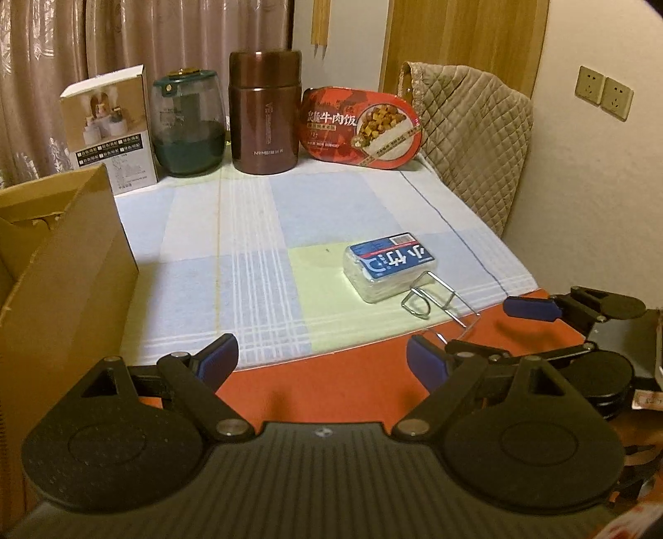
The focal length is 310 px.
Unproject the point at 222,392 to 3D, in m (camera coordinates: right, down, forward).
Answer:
(-0.077, 0.098, 0.213)

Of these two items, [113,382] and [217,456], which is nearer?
[217,456]

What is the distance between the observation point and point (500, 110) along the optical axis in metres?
0.587

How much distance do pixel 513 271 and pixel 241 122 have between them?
0.434 meters

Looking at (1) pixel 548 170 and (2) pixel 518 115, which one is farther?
(1) pixel 548 170

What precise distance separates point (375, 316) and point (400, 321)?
2.3cm

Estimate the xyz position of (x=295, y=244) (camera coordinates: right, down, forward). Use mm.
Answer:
(-31, -21, 347)

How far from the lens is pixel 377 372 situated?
236 mm

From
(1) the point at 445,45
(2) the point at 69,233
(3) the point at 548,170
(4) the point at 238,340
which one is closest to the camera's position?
(2) the point at 69,233

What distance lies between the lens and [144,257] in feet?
1.025

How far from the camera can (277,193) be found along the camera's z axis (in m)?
0.426

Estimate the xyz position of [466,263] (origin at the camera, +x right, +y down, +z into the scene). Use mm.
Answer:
(171, 1, 343)

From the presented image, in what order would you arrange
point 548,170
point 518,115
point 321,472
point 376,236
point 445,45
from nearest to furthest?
point 321,472, point 376,236, point 445,45, point 518,115, point 548,170

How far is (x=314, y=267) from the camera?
32.0 cm

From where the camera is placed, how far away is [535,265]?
2.584ft

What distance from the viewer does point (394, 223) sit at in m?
0.391

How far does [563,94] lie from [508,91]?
20.6 centimetres

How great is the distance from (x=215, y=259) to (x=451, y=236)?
29.2 cm

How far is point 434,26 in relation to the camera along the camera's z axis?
1.540 ft

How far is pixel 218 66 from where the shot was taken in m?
1.046

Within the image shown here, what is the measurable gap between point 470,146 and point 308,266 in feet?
1.782

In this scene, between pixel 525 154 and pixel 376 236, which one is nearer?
pixel 376 236

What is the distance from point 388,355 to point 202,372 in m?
0.180
